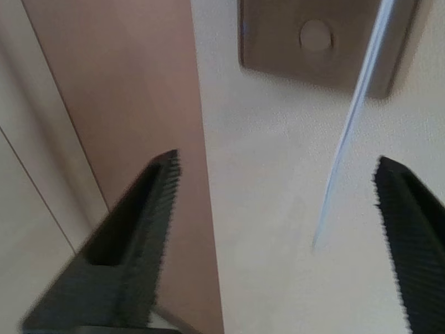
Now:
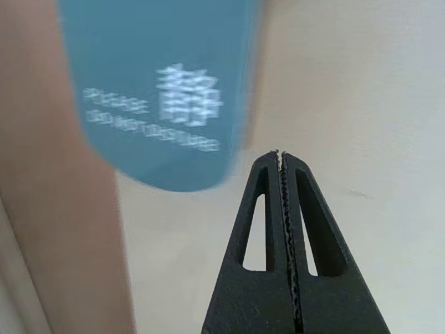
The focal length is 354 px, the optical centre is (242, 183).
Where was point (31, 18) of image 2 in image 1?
out of view
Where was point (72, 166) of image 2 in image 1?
[150, 110]
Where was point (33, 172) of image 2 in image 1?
[111, 117]
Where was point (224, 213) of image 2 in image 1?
[351, 170]
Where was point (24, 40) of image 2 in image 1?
out of view
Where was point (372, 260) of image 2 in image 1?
out of view
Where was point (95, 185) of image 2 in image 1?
[174, 130]
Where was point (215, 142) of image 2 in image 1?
moved
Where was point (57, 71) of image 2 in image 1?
out of view
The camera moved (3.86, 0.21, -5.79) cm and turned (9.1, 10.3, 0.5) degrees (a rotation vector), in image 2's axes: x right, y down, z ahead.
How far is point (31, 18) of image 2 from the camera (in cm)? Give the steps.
Match in image 1: out of view, so can't triangulate
Depth: about 36.8 cm
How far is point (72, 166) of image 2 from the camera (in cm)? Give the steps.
Match in image 1: (150, 110)
Lens distortion: small
Corrected for the turn = (150, 110) rotated by (-9.1, -10.3, -0.5) degrees = (80, 166)
Disparity in x = 80 - 72 = 8 px, too small to triangulate
Depth: about 47.3 cm
